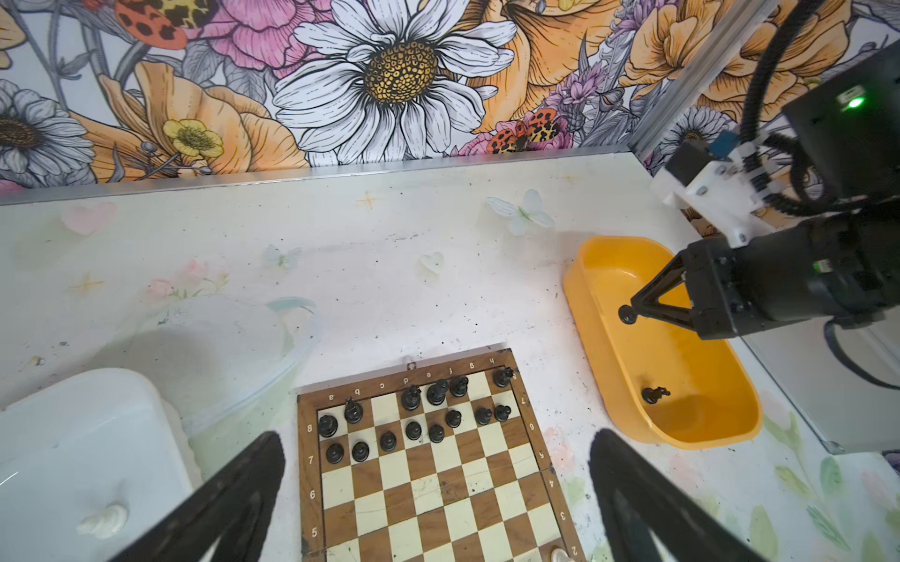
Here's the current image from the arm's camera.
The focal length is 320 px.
Starting at the white chessman in the picture, would you move down or up to reach the black chessmen already placed?
=> up
To reach the white chessman in this image, which way should the white plastic tray near (x=73, y=389) go vertically?
=> down
Which lateral direction should the end effector move to get clear of the black chessmen already placed?
=> right
In terms of the image's left and right, which way does the white plastic tray near (x=73, y=389) go to reach the black chessmen already placed?
=> right
in this photo, which way does the white chessman have to slide to end up at the black chessmen already placed: right or left?
=> right
